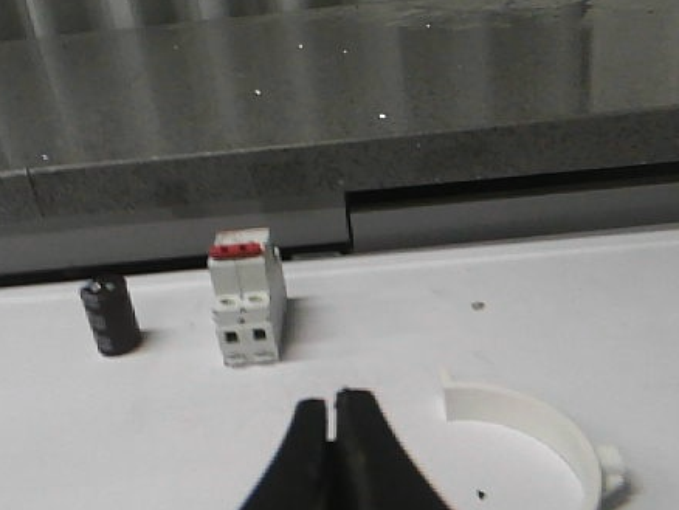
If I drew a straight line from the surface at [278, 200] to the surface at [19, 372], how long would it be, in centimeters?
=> 21.9 cm
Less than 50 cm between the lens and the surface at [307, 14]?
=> no
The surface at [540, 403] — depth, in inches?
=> 15.2 in
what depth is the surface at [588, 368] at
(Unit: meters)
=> 0.441 m
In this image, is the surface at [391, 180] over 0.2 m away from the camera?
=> yes
